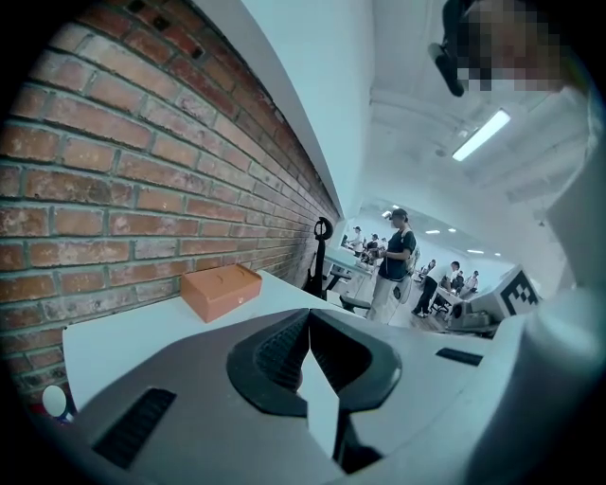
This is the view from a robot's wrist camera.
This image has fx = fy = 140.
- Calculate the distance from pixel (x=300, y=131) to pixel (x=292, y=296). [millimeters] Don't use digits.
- seven hundred seven millimetres
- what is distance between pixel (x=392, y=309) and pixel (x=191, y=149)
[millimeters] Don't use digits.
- two thousand five hundred one millimetres
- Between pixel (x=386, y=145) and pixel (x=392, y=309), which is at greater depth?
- pixel (x=386, y=145)
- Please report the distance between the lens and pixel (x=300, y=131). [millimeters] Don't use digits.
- four hundred ninety-nine millimetres
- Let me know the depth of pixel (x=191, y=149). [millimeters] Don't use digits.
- two hundred fifty-four millimetres
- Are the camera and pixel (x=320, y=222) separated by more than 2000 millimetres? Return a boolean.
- false
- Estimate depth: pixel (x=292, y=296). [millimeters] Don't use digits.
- six hundred fourteen millimetres
